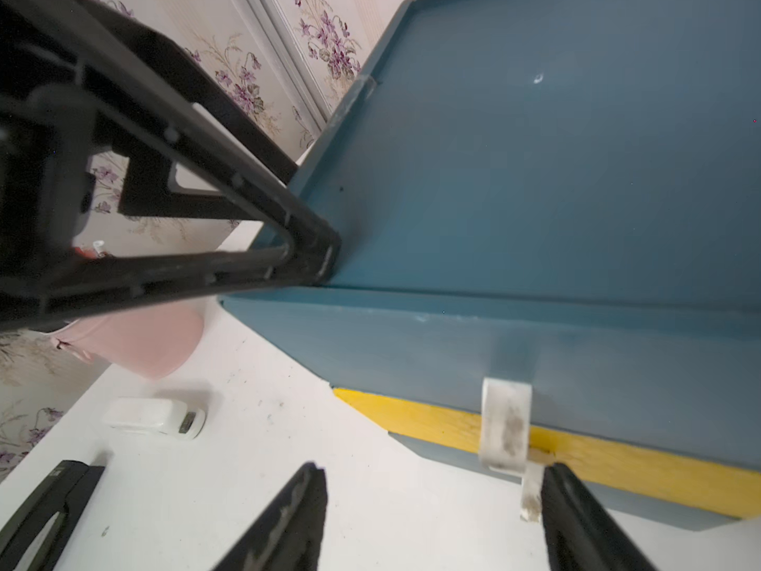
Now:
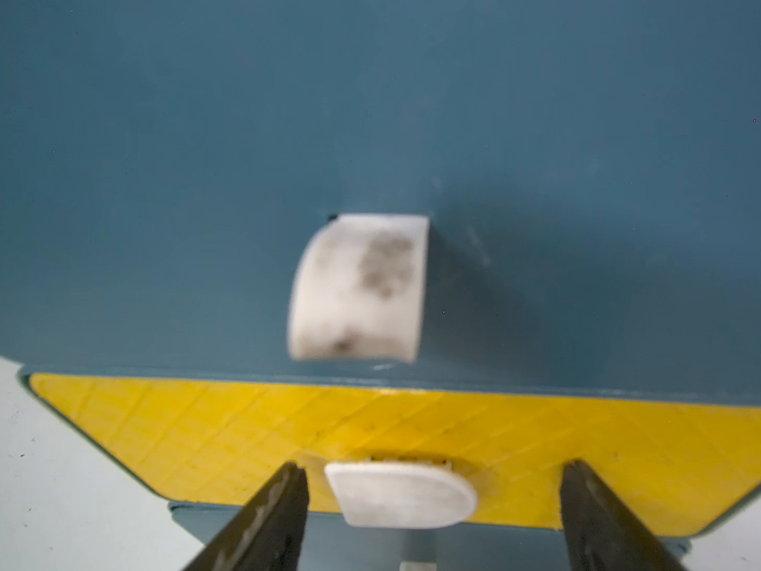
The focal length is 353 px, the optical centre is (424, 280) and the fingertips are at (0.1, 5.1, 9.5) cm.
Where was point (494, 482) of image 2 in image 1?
[579, 463]
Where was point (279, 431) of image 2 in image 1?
[448, 422]
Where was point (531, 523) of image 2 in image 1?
[604, 482]
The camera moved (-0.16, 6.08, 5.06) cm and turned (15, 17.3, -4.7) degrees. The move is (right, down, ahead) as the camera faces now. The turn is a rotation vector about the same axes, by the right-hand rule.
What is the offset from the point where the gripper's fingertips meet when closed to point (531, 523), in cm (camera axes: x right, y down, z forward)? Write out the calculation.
Same point in image 1: (604, 482)
Lens distortion: small, but non-square pixels can throw off triangulation
Depth ≈ 11.1 cm
Right of the camera ≈ 3.3 cm
Down from the camera ≈ 7.1 cm
Offset = (right, down, depth) − fingertips = (3.3, 7.1, 11.1) − (0.1, 5.1, 9.5) = (3.2, 2.0, 1.6) cm
Between the fingers? no
